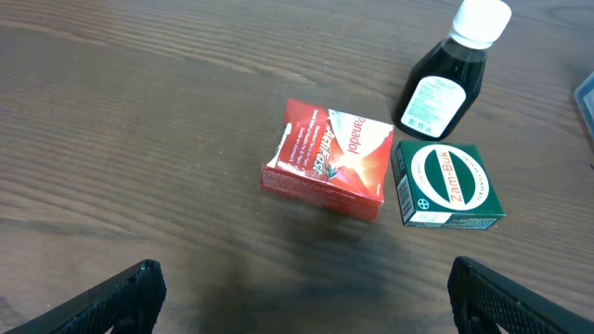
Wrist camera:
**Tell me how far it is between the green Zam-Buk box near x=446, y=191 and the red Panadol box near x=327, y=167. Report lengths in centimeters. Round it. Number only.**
9

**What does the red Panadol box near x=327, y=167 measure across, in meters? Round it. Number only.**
0.07

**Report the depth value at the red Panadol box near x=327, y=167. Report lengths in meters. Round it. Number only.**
0.21

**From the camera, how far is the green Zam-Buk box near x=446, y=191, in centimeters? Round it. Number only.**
21

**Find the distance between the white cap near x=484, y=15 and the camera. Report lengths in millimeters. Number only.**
186

